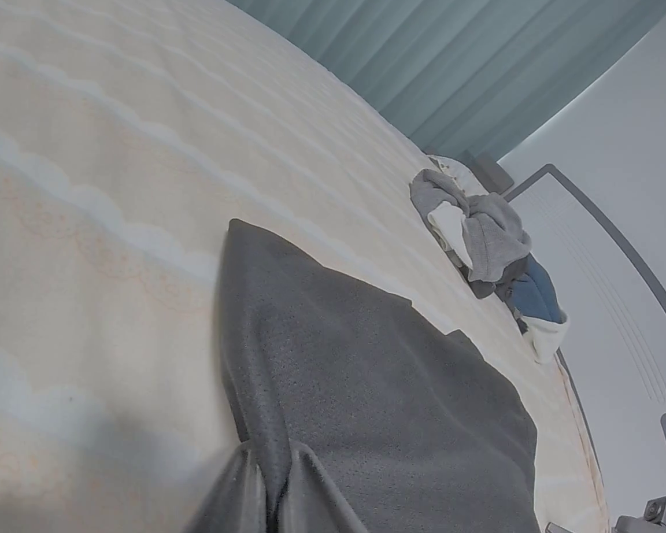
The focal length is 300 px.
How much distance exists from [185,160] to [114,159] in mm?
42

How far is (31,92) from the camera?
0.10 m

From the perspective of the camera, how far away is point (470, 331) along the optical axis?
33.4 centimetres

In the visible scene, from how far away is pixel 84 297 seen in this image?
0.07m

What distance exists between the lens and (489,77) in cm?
134.8

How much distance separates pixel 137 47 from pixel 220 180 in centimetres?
18.0

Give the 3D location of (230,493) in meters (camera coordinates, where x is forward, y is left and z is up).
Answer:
(0.056, 0.022, -0.054)

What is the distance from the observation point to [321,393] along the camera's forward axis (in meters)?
0.11

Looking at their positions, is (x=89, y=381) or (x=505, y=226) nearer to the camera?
(x=89, y=381)

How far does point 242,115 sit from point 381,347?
0.722 ft

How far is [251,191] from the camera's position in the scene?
7.07 inches

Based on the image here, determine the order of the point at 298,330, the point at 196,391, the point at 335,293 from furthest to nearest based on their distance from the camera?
the point at 335,293 > the point at 298,330 > the point at 196,391

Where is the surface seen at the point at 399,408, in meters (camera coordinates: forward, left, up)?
(0.139, -0.035, -0.069)

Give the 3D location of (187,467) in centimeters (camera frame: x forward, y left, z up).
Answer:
(6.9, 4.1, -5.9)

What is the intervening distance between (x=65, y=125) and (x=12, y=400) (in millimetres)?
131

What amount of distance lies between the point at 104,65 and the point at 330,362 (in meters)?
0.24

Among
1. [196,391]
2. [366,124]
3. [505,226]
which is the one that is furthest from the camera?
[366,124]

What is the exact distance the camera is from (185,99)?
0.631ft

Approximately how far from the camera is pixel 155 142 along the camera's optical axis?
14.4cm

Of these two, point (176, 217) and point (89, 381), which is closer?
point (89, 381)

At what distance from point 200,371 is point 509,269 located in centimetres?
59.0

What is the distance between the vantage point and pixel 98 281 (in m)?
0.08

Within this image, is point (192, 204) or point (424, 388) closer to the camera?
point (192, 204)
